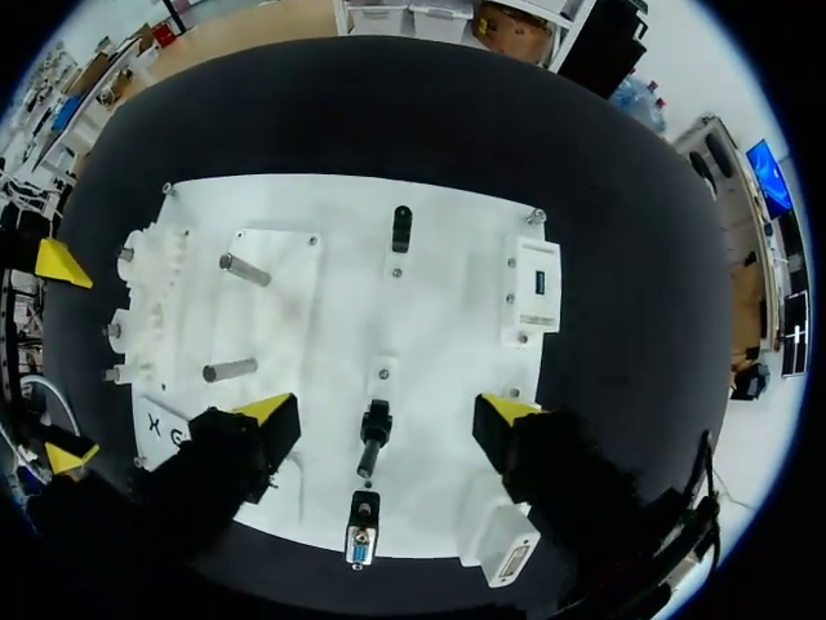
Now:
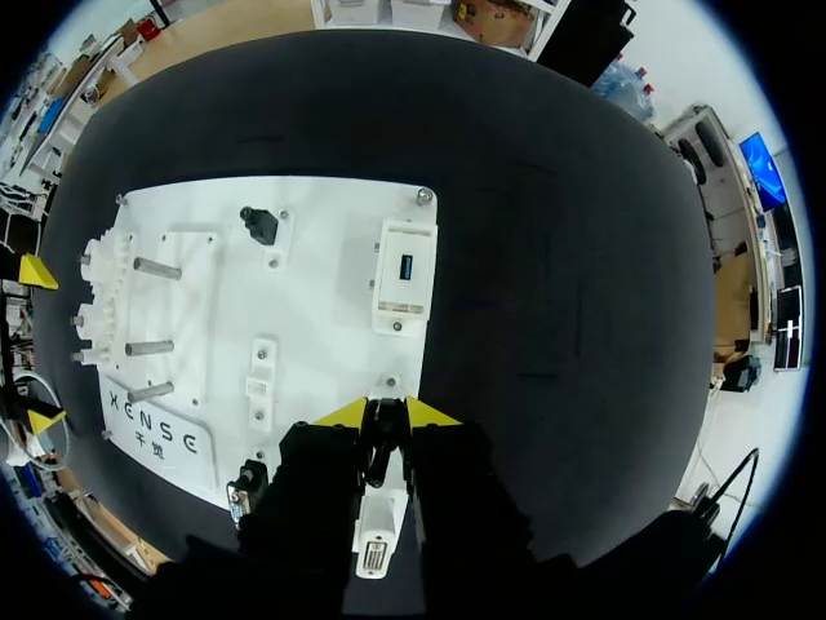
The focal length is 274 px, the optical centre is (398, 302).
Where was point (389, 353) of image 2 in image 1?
[512, 365]
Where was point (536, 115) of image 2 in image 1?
[599, 143]
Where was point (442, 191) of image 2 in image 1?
[542, 212]
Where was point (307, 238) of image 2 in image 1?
[431, 248]
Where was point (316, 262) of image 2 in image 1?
[443, 274]
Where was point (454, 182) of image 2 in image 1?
[551, 204]
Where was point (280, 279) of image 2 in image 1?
[403, 290]
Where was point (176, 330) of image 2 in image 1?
[261, 345]
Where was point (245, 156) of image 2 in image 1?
[338, 155]
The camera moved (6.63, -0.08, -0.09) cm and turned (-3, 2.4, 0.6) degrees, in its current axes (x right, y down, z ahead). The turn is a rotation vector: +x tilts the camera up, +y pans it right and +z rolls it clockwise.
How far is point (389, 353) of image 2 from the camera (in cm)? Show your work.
In image 1: (512, 365)
Lens distortion: too large to triangulate
Depth by eye ~ 15.1 cm
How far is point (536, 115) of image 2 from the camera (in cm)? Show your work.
In image 1: (599, 143)
Lens distortion: too large to triangulate
Depth by eye ~ 18.1 cm
